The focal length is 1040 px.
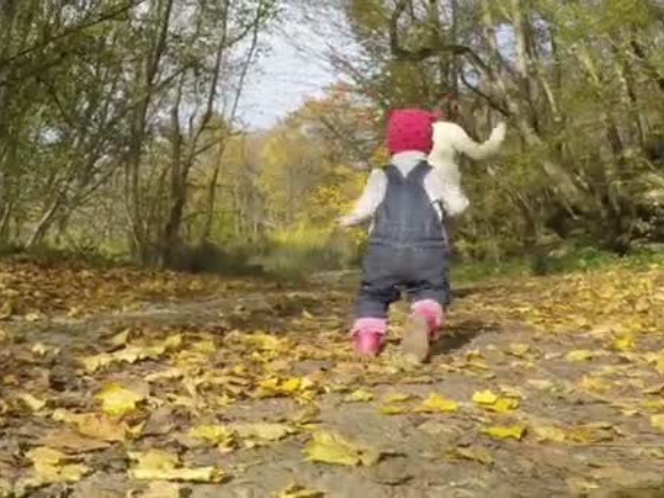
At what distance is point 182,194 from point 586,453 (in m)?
24.4

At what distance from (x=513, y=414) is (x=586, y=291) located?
749 centimetres

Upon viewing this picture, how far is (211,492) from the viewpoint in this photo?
278cm

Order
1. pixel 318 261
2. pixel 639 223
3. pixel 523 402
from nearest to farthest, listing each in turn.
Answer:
pixel 523 402
pixel 639 223
pixel 318 261

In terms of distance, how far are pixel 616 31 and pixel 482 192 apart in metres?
8.51

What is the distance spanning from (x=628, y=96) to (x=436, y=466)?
1652 centimetres

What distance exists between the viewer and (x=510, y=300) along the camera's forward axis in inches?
410

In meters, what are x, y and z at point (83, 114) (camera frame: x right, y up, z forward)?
(-5.28, 2.87, 21.87)

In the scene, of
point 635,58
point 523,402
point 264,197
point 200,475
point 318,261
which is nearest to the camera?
point 200,475

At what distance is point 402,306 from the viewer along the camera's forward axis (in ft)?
29.1

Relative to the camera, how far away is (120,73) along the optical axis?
22596 millimetres

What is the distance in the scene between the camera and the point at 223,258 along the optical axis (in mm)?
27452

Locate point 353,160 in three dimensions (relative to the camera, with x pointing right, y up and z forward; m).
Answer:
(0.70, 2.95, 34.70)

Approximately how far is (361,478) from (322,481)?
0.38 feet

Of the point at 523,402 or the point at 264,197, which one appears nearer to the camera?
the point at 523,402

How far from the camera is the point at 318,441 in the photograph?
10.6 feet

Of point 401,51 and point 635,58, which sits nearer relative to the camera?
point 635,58

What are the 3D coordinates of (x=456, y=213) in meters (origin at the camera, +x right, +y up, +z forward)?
(0.67, 0.19, 5.62)

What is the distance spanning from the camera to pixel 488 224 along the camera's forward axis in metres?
25.1

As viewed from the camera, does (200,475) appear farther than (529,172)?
No

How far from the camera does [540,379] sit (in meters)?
4.87

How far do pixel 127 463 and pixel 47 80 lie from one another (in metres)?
13.1

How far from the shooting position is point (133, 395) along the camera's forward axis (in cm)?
389
